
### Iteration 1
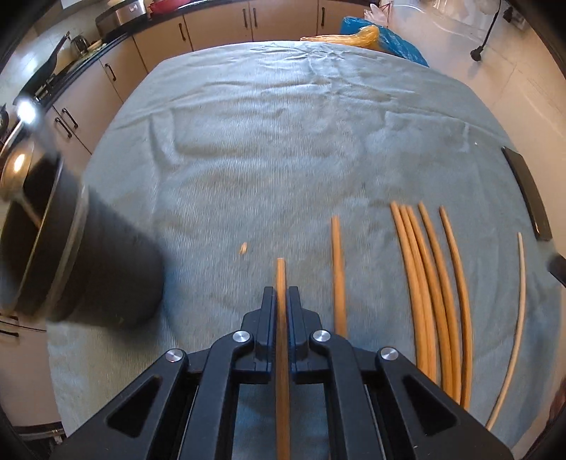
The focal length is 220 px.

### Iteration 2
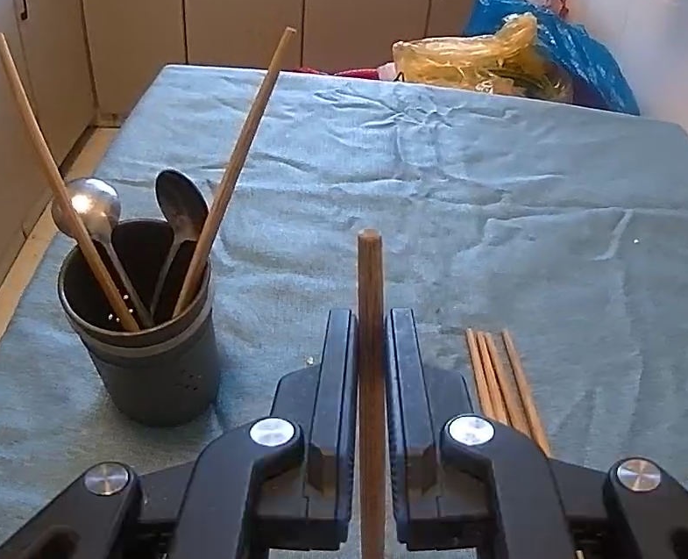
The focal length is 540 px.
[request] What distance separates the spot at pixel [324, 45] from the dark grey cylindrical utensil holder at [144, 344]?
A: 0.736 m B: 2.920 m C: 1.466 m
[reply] C: 1.466 m
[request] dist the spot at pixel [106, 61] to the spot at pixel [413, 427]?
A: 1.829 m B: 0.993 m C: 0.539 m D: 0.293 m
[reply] A: 1.829 m
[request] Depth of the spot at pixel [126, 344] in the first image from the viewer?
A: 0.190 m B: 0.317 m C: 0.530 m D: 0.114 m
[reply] D: 0.114 m
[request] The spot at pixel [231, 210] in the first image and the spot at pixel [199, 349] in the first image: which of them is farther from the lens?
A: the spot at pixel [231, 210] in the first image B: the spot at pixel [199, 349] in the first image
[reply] A: the spot at pixel [231, 210] in the first image
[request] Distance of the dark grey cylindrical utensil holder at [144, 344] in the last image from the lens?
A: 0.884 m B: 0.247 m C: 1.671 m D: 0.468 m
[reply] B: 0.247 m
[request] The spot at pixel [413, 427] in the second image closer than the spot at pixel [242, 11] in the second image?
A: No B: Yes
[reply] B: Yes
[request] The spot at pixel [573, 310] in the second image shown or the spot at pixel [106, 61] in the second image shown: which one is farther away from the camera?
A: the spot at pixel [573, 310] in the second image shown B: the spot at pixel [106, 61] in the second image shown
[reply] B: the spot at pixel [106, 61] in the second image shown
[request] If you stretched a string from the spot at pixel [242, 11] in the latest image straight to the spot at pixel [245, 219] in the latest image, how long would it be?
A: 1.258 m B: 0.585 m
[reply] A: 1.258 m
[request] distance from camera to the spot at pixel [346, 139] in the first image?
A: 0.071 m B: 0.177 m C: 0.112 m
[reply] B: 0.177 m
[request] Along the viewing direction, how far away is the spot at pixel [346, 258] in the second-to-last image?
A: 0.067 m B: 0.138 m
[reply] B: 0.138 m
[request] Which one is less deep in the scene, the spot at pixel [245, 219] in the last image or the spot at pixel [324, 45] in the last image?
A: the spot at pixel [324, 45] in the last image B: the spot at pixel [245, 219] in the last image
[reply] B: the spot at pixel [245, 219] in the last image
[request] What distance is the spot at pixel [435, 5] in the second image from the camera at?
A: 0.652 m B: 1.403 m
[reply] B: 1.403 m
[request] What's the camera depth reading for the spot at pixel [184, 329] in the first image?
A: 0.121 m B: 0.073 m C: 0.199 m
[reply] A: 0.121 m
